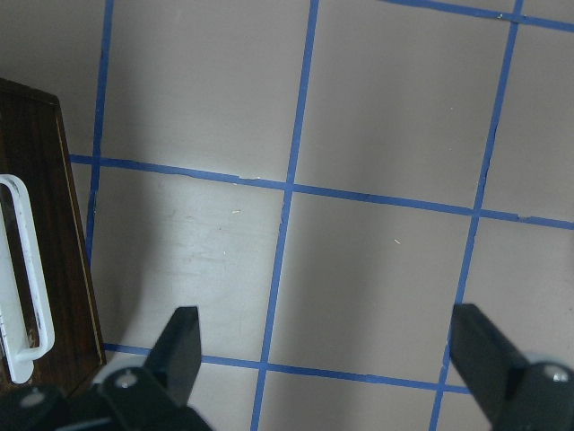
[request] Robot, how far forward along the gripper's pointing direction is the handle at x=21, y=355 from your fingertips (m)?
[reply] ~0.176 m
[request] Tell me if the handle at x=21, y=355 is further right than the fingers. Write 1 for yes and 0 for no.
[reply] 0
